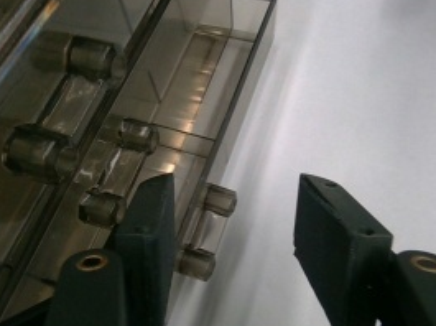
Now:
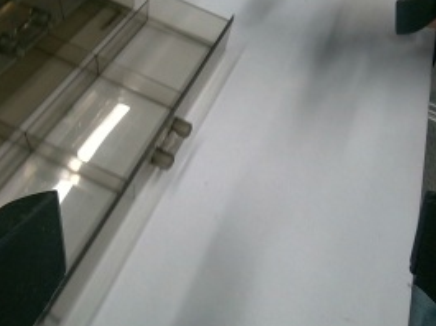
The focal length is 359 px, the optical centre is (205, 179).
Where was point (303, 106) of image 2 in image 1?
out of view
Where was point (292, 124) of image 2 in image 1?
out of view
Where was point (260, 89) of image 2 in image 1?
out of view
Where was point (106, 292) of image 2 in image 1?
out of view
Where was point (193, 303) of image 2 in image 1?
out of view
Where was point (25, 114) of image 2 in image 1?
hidden
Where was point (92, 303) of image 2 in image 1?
out of view
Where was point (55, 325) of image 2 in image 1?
out of view
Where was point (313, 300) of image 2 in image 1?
out of view
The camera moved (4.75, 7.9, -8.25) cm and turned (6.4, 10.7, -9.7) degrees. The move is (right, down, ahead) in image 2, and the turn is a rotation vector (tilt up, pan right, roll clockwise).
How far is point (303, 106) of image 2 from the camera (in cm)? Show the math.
In image 1: out of view, so can't triangulate
Depth by eye ~ 26.4 cm
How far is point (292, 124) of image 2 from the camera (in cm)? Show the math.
In image 1: out of view, so can't triangulate
Depth by eye ~ 25.3 cm
